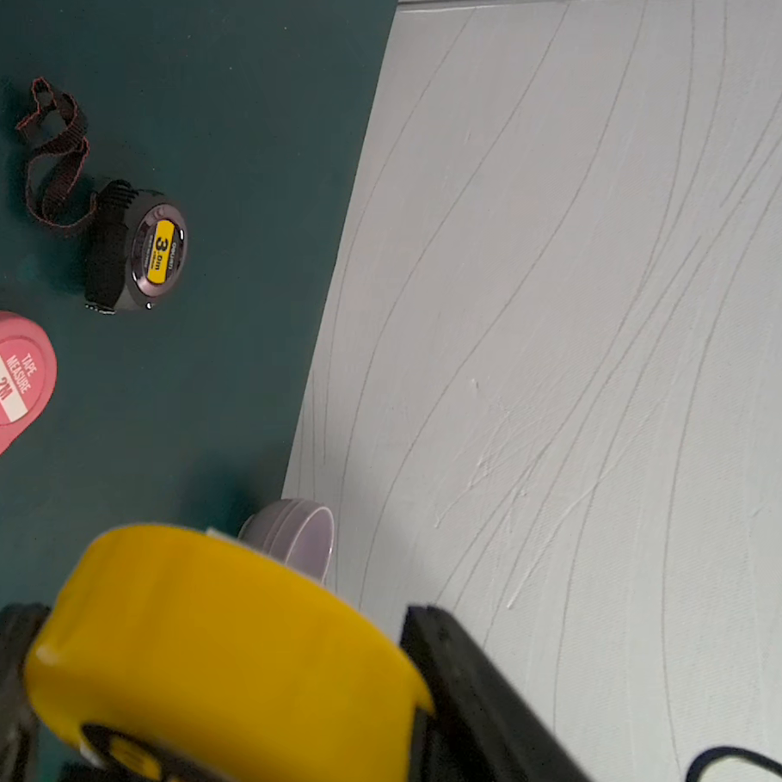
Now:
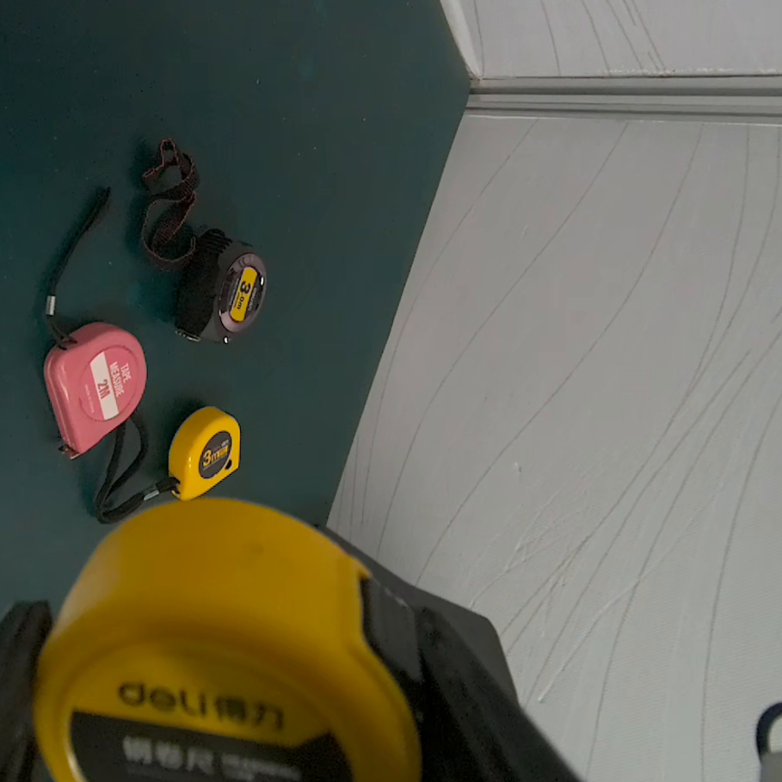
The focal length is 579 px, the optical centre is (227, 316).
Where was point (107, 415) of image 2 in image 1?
[13, 416]
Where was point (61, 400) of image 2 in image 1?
out of view
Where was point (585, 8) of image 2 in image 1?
out of view
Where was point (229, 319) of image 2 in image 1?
[147, 283]
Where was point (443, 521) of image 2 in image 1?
[405, 448]
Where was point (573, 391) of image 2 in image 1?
[526, 301]
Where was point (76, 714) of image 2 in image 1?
moved
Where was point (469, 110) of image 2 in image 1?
[402, 5]
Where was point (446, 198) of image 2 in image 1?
[384, 107]
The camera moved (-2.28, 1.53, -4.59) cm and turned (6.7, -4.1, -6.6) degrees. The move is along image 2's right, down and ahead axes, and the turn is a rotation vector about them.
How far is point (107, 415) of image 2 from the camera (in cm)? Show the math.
In image 1: (13, 416)
Lens distortion: small
Without the rotation = (13, 416) rotated by (-6.7, 4.1, 6.6) degrees = (40, 461)
Disparity in x = 40 - 107 = -67 px
Pixels from centre = 40 - 227 = -187 px
Depth = (focal length · move right - pixels from centre · move ahead) / disparity = (579 · (-2.28) - (-187) · (-4.59)) / (-67) = (-1320.12 - 858.33) / (-67) = -2178.45 / (-67) = 32.5 cm
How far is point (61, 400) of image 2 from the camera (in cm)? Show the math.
In image 1: out of view, so can't triangulate
Depth by eye ≈ 30.9 cm
